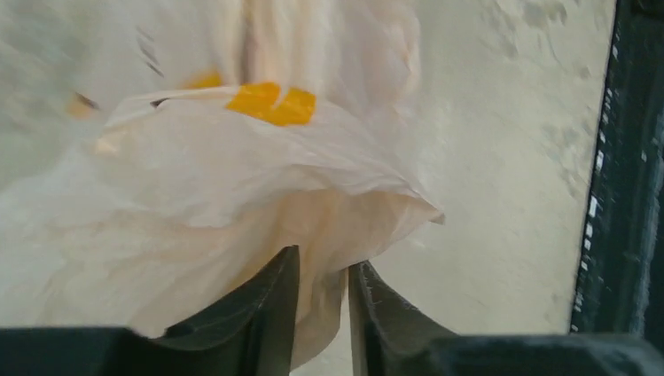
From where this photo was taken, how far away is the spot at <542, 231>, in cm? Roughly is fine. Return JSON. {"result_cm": 35}
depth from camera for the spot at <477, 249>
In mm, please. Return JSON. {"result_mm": 341}
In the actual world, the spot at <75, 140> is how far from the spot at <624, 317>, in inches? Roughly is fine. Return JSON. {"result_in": 20}
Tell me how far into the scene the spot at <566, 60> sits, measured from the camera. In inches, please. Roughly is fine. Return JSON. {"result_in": 15}
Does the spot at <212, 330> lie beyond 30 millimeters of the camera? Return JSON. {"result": true}
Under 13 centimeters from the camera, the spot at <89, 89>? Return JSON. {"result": false}
